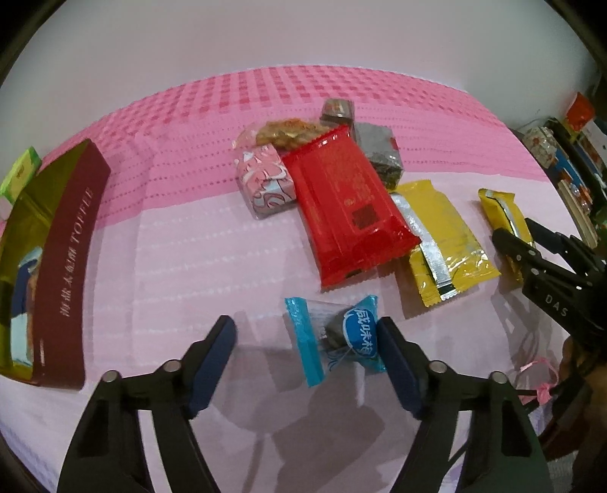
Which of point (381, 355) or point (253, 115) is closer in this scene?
point (381, 355)

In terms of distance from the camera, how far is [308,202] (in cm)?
14.7

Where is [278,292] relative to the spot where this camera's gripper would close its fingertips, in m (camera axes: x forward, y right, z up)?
(0.002, -0.015, 0.014)

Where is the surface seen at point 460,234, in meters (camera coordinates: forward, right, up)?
(0.131, 0.105, 0.015)

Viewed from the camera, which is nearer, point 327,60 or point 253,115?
point 253,115

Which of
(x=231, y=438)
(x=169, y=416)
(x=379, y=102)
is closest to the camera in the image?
(x=169, y=416)

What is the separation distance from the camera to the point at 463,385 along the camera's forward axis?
2.23 inches

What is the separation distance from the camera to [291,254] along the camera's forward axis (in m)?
0.144

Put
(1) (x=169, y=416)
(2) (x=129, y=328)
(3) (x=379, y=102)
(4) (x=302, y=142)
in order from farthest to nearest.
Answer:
(3) (x=379, y=102), (4) (x=302, y=142), (2) (x=129, y=328), (1) (x=169, y=416)

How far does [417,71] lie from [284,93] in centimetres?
32.9

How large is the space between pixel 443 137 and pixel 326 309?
258mm

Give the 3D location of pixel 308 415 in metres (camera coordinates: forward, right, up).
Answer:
(0.103, 0.002, -0.084)

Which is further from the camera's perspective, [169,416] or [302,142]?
[302,142]

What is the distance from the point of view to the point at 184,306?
125 mm

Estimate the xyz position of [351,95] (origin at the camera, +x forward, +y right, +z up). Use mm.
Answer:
(247, 62, 209)

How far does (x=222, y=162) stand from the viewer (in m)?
0.178

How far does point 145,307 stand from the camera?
0.401 ft

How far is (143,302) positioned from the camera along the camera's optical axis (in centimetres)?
12.4

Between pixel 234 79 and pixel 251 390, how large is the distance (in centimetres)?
38.3

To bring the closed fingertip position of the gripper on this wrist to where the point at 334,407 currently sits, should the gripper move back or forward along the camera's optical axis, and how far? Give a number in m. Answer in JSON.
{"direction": "back", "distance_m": 0.025}

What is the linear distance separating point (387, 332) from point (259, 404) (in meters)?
0.076

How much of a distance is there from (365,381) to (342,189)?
0.113 meters

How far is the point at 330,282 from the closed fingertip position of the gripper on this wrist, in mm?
25

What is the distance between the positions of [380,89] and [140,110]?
0.368 meters

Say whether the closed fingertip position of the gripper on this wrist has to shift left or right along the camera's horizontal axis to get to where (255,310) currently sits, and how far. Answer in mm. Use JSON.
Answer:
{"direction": "left", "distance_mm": 27}

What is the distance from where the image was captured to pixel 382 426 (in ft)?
0.326

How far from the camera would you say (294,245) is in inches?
5.77
